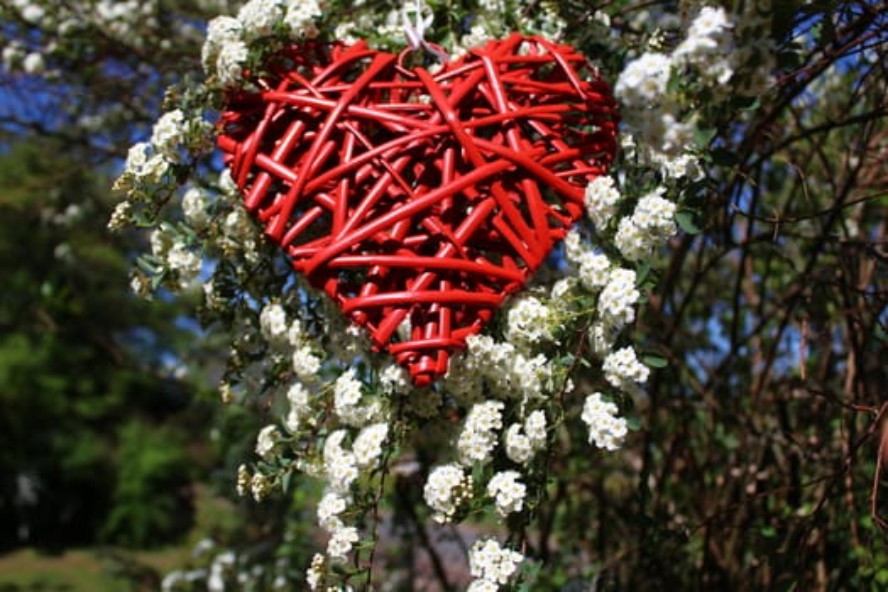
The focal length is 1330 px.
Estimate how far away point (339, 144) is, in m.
0.884
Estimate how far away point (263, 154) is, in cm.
90.6
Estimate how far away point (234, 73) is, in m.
0.923
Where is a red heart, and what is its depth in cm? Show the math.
Location: (418, 176)
Edge pixels: (246, 193), (611, 159)
Apparent size = √((611 - 246)² + (193 - 159)²) = 367 px
Real size ≈ 24.1 cm
Distance = focal length × real size / apparent size = 1330 × 24.1 / 367 = 87.3 cm
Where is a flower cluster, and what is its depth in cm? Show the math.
Location: (604, 422)
Edge pixels: (591, 394), (616, 449)
Apparent size = √((616 - 591)² + (449 - 394)²) = 60 px
Real size ≈ 3.7 cm
Distance = focal length × real size / apparent size = 1330 × 3.7 / 60 = 82.0 cm
